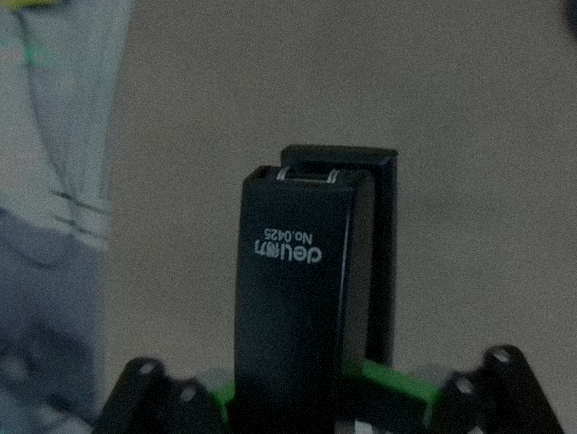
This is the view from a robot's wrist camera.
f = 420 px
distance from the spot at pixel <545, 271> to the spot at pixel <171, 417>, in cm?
19.8 centimetres

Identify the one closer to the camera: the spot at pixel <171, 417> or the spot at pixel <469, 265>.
The spot at pixel <171, 417>

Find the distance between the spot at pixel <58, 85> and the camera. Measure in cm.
41.0 centimetres

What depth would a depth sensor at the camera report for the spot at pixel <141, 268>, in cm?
27.4 centimetres

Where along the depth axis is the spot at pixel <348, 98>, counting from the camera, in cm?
20.6 centimetres

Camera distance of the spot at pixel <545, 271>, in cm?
19.8 centimetres

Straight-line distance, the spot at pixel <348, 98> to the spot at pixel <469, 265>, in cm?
10.8 centimetres

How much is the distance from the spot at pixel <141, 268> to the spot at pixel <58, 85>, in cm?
27.7 centimetres

